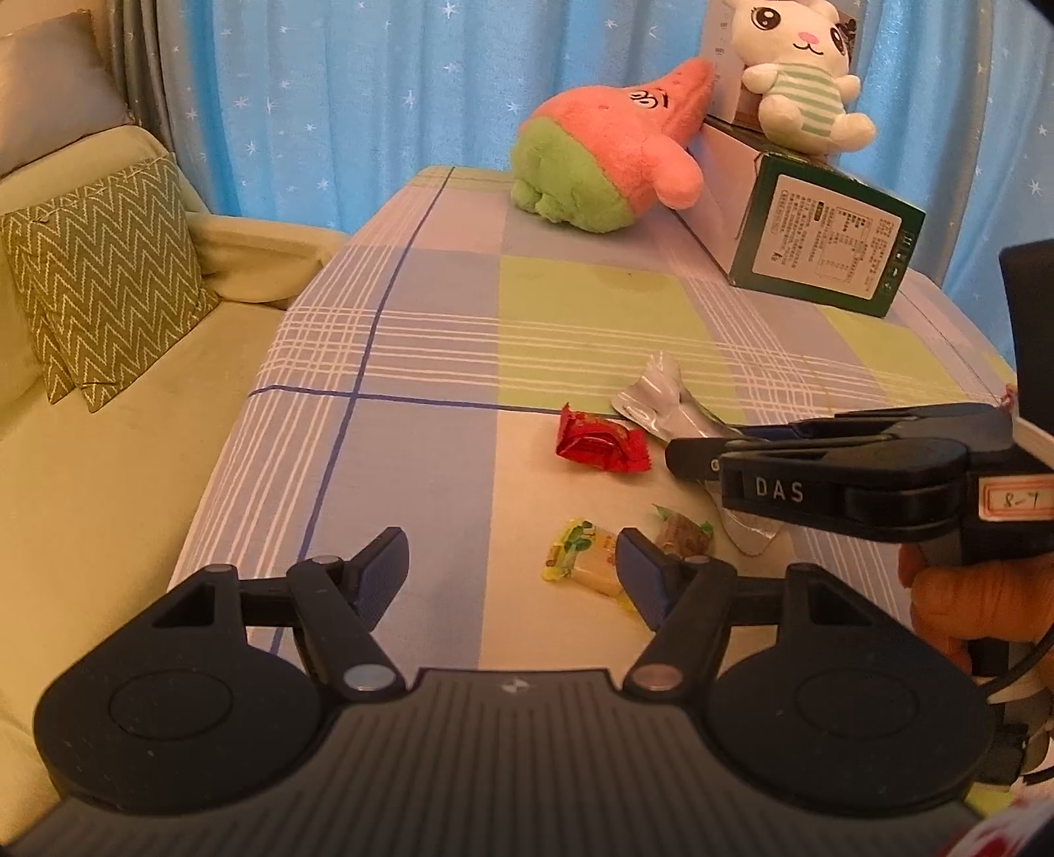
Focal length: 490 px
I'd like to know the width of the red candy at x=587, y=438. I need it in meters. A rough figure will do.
0.02m
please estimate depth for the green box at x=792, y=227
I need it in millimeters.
348mm
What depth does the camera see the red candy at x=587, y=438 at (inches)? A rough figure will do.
9in
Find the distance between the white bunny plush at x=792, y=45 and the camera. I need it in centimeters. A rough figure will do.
28cm
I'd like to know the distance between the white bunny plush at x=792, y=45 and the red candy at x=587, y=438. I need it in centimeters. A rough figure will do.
39cm
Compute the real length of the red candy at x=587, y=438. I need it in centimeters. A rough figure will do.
5cm
